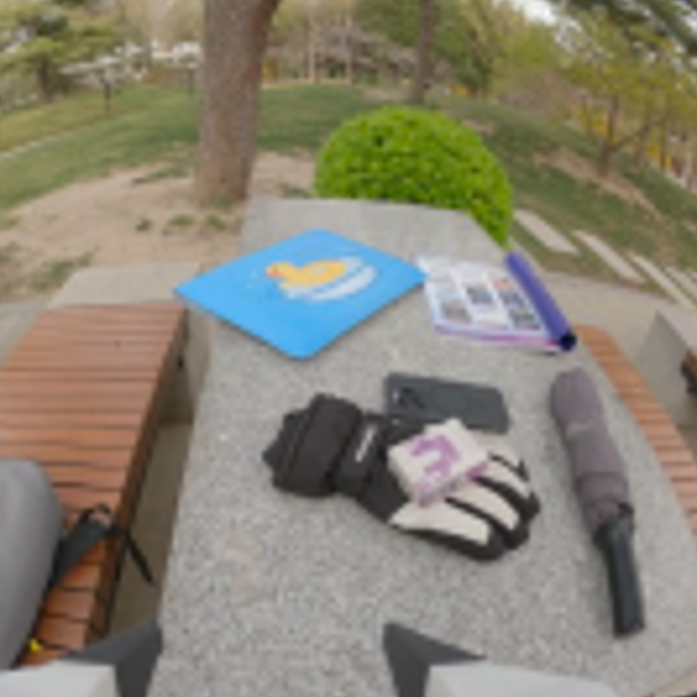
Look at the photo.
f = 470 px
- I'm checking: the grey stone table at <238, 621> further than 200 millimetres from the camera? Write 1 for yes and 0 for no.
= 1
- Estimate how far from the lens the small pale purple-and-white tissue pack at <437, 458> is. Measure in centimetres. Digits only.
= 37.9
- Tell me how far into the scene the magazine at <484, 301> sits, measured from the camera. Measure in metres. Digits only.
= 0.745
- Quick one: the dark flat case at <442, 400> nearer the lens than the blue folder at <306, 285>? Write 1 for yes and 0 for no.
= 1
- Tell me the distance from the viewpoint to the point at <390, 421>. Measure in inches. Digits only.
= 17.4
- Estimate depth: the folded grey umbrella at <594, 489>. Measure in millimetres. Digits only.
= 389
